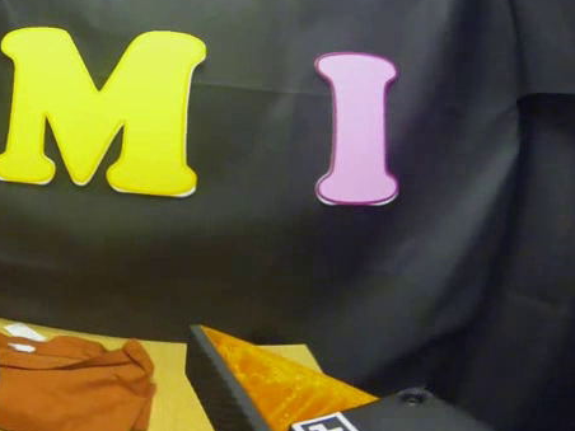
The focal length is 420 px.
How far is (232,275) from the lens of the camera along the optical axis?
0.760 meters

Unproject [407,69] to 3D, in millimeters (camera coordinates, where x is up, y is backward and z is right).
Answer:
(303, -770, 271)

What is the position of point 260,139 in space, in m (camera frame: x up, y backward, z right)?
(0.146, -0.694, -0.044)

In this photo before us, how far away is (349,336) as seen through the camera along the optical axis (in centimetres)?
86.7

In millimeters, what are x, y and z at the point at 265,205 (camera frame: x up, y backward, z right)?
(20, -718, -39)

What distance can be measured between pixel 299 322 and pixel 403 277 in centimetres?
23.9

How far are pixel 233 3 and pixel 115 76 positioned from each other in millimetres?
270

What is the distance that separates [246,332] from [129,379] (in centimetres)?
28.4

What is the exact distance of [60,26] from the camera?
547mm

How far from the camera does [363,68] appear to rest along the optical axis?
2.422 ft

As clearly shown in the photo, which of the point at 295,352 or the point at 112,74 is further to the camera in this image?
the point at 295,352

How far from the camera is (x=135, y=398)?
583mm

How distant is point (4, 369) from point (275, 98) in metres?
0.704

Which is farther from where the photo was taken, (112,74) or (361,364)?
(361,364)

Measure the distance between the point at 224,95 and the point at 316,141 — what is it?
188mm

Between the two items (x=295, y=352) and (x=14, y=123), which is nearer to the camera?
(x=14, y=123)

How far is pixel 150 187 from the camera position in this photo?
0.648 m

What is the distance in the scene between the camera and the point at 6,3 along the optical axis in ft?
1.643

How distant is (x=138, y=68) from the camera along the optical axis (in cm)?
60.1

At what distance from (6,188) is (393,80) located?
0.763 metres

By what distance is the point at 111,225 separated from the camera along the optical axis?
0.641 metres
